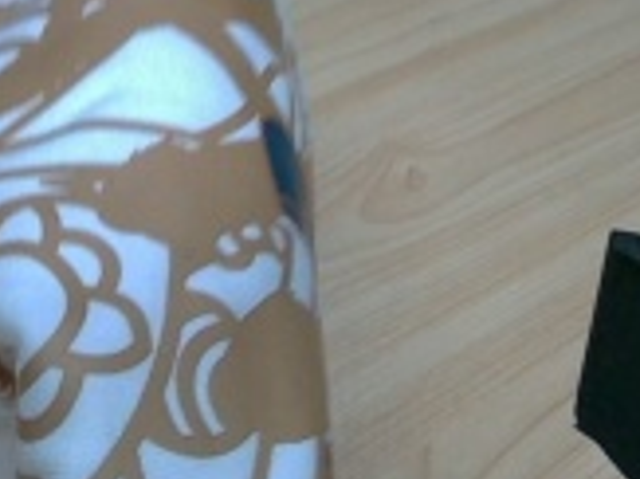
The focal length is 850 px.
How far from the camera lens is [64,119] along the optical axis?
0.119 m

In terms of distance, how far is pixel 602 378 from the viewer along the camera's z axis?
103mm

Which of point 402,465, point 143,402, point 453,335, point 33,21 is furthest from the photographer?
point 453,335

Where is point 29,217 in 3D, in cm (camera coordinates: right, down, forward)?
(-3.8, -0.3, 10.6)

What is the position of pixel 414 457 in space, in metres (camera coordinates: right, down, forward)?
(0.020, 0.050, 0.199)

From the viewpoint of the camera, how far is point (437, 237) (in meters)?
0.242

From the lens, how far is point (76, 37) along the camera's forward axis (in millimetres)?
132

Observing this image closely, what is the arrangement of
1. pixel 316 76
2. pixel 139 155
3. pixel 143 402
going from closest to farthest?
pixel 143 402, pixel 139 155, pixel 316 76

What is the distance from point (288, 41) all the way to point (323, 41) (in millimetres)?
113

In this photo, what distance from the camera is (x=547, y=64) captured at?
0.995 ft

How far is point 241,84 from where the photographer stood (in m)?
0.135

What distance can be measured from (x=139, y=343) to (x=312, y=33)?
20.5 centimetres

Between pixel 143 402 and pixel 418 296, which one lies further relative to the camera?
pixel 418 296

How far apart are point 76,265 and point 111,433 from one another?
0.074 feet

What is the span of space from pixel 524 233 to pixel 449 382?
5.8 cm

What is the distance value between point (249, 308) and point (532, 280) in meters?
0.150

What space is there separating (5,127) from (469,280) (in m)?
0.145

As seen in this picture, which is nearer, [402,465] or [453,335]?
[402,465]

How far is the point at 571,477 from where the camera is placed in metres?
0.207

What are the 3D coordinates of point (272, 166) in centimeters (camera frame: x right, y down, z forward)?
(-0.7, -1.1, 12.8)

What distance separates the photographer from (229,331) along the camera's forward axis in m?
0.103

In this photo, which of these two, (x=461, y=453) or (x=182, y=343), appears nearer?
(x=182, y=343)

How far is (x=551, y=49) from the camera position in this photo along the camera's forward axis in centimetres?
30.9
